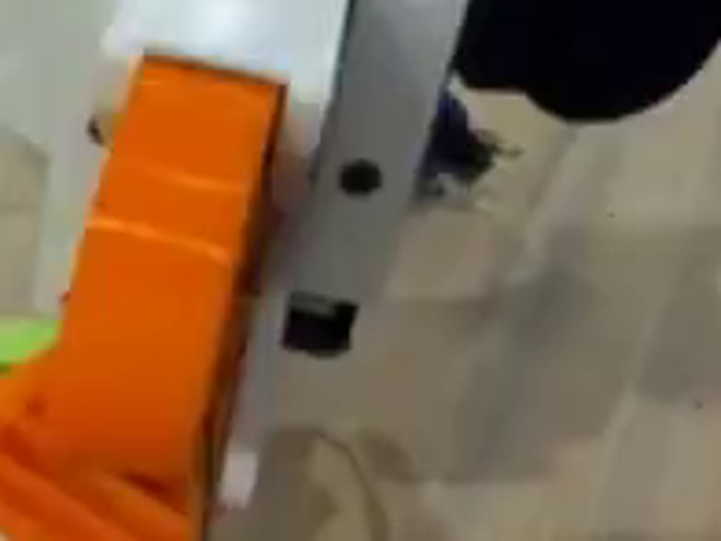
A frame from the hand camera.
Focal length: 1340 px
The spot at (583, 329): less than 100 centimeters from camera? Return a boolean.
true
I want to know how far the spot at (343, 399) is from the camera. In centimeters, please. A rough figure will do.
44 centimeters
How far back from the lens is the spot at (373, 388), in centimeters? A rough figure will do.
45 centimeters
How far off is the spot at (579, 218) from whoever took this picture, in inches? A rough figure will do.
22 inches
